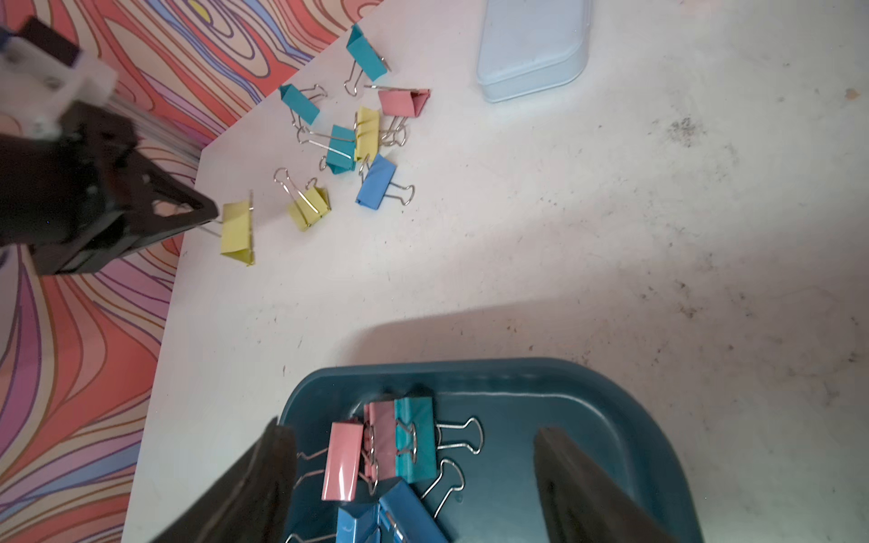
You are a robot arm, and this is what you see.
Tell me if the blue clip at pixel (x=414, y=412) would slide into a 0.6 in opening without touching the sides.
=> No
